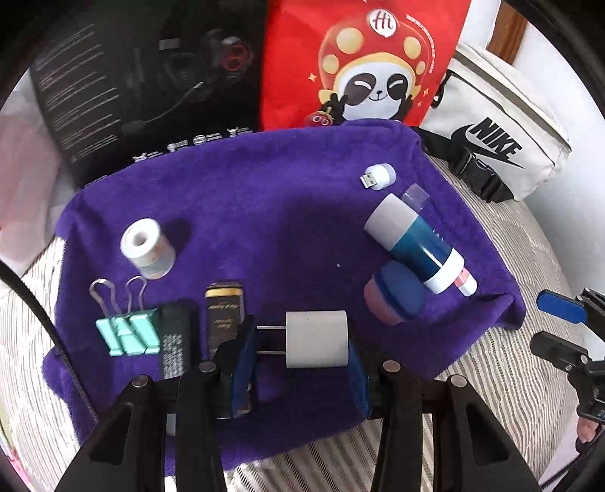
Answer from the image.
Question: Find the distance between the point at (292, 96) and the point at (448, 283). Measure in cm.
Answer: 20.4

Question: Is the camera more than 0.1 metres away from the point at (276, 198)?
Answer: Yes.

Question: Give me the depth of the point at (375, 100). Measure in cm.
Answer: 19.9

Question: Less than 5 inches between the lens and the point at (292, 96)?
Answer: No.

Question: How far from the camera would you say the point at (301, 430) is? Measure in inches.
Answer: 4.1

